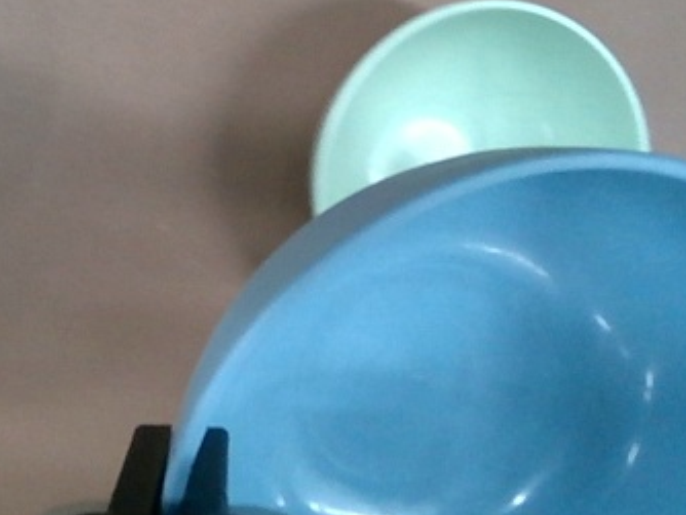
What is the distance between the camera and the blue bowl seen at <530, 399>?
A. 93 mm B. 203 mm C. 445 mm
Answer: B.
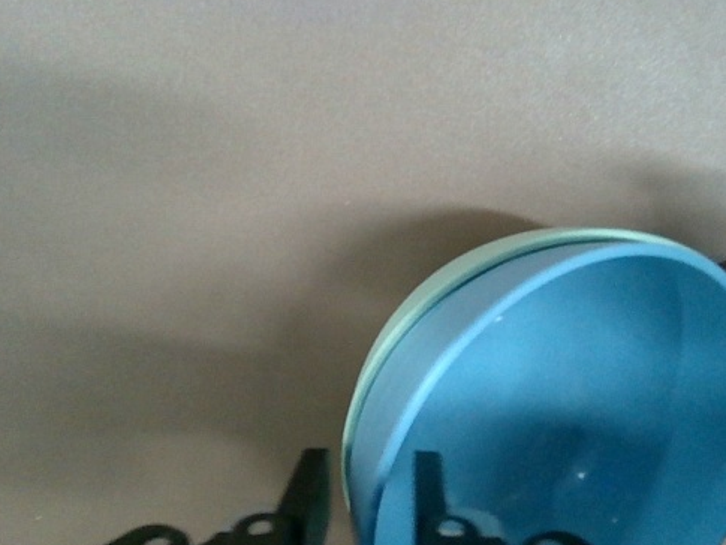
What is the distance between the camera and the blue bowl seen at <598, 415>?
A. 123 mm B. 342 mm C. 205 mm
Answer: C.
